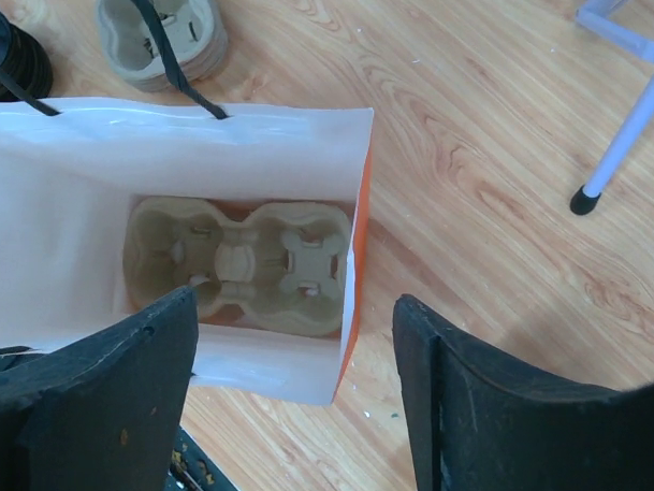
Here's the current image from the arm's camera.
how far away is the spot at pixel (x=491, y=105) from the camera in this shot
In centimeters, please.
43.6 centimeters.

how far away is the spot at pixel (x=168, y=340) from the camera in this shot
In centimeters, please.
11.8 centimeters.

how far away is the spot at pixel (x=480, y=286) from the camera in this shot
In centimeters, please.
42.4 centimeters.

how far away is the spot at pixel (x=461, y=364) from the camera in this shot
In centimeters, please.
8.4 centimeters.

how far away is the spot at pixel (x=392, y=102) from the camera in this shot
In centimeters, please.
44.4 centimeters.

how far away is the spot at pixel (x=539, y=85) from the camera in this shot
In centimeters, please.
43.3 centimeters.

